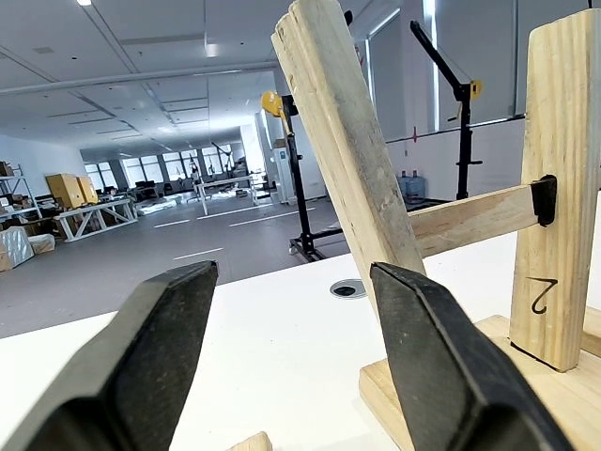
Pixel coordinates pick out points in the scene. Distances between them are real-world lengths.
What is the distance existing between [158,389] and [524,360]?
0.229 metres

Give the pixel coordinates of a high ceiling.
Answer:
[140,56]

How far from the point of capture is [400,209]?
126 millimetres

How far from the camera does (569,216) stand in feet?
0.554

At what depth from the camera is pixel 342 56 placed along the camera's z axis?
0.111 m

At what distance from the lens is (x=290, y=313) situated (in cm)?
35.3

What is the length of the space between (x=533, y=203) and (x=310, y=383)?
20.4 centimetres

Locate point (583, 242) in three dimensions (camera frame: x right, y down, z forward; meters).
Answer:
(0.169, -0.002, 0.169)

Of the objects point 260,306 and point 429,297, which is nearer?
point 429,297

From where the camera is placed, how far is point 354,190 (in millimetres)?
125

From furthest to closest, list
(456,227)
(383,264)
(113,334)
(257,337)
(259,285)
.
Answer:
(259,285) > (257,337) > (456,227) > (383,264) > (113,334)

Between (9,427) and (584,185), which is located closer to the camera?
(584,185)

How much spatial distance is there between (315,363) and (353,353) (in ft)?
0.119

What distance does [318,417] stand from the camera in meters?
0.208

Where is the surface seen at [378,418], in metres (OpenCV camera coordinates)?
(0.053, 0.116, 0.194)

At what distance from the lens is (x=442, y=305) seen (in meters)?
0.064

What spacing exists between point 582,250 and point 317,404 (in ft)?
0.662

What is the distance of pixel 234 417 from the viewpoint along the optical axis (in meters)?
0.220
